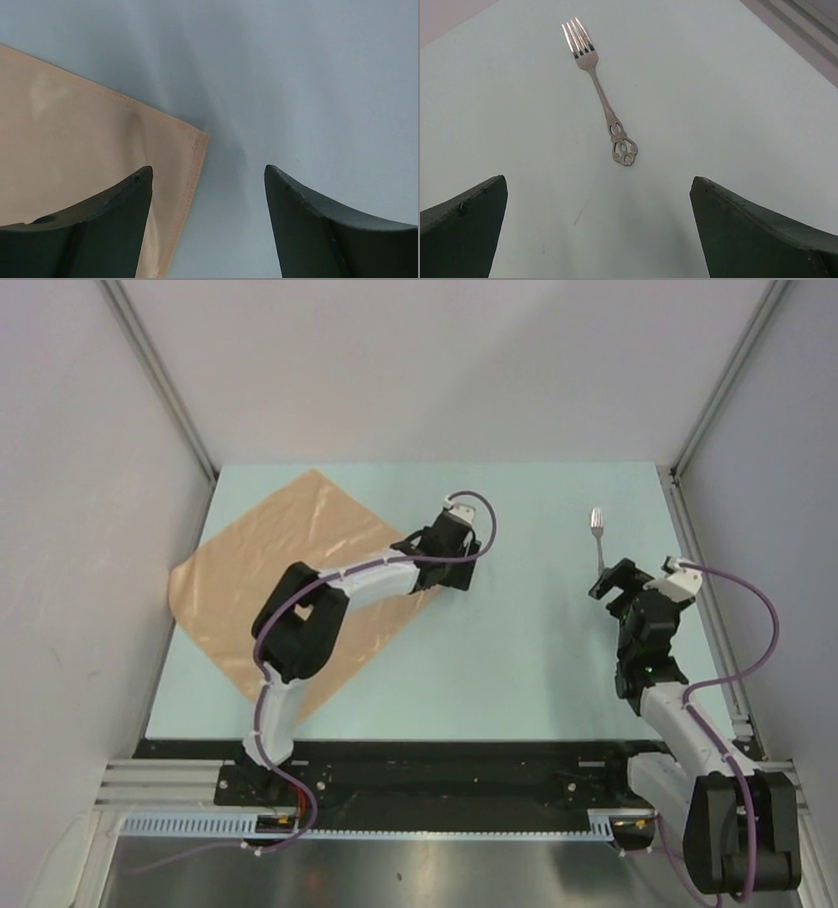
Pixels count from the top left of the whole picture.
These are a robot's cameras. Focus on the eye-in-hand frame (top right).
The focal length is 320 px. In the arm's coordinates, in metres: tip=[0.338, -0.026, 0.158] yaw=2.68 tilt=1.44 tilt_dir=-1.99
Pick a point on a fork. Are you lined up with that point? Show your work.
Fork: at (601, 97)
Where the gripper would land if lowered vertically: (660, 251)
Error right in the image ≈ -0.046 m
Error up in the image ≈ 0.165 m
Image right, in the arm's axes = (cos(yaw), sin(yaw)) = (cos(2.68), sin(2.68)) = (-0.895, 0.445)
Image up, in the arm's axes = (-sin(yaw), cos(yaw)) = (-0.445, -0.895)
Move = error right × image right + error up × image up = -0.046 × (-0.895, 0.445) + 0.165 × (-0.445, -0.895) = (-0.032, -0.168) m
Goal = tip + move = (0.338, -0.026) + (-0.032, -0.168) = (0.306, -0.194) m
Length of the move = √((-0.032)² + (-0.168)²) = 0.171 m
Lined up (within 0.02 m)? 0.171 ≥ 0.02, so no
